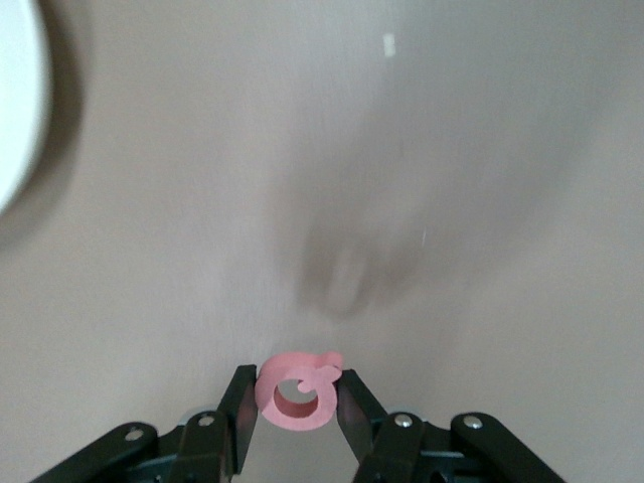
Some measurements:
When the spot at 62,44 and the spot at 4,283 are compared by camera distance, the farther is the spot at 4,283.
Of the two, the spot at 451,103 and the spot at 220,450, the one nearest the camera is the spot at 220,450.
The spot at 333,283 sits 20.6 centimetres from the camera.
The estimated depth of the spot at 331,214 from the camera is 19.8 centimetres.
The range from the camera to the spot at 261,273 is 20.8 centimetres.
